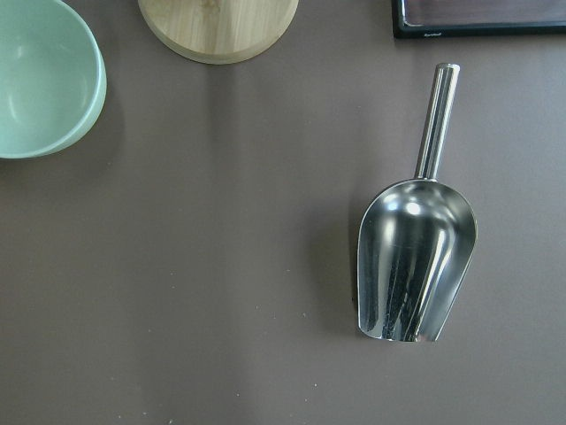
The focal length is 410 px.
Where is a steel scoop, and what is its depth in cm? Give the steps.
Position in the image: (415, 266)
Edges: (381, 192), (473, 216)
Size in pixels = √((473 − 381)² + (216 − 192)²) = 95 px
Real size ≈ 7.8 cm
Depth = focal length × real size ÷ size in pixels = 410 × 7.8 ÷ 95 = 33.7 cm
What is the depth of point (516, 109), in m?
0.38
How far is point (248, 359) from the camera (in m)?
0.37
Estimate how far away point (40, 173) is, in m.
0.37
